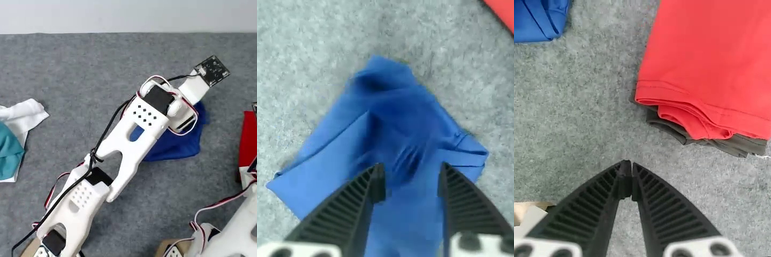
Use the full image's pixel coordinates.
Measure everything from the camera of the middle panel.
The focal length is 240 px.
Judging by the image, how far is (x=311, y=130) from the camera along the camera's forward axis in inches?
9.24

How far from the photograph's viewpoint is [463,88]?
0.212 meters

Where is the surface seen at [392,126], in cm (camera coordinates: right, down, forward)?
(0.6, -0.1, 21.1)

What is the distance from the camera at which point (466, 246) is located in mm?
72

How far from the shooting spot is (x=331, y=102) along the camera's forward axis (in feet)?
0.767

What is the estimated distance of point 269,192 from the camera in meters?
0.237

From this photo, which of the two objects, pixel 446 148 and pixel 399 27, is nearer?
pixel 446 148

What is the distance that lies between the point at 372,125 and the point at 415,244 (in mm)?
106

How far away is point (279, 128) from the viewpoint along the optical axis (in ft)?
0.791

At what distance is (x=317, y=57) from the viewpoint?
0.240m

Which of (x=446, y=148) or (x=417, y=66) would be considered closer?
(x=446, y=148)

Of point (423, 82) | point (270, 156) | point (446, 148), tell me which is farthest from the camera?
point (270, 156)

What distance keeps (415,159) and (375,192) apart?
0.091 meters

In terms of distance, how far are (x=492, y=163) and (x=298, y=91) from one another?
0.192m

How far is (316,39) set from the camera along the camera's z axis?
0.795 ft

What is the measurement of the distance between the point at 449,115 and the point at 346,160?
100 mm

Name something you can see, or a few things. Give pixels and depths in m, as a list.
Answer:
- folded blue shirt (389, 122): 0.212 m

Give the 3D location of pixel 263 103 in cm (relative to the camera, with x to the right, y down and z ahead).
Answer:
(-12.0, -2.5, 24.7)
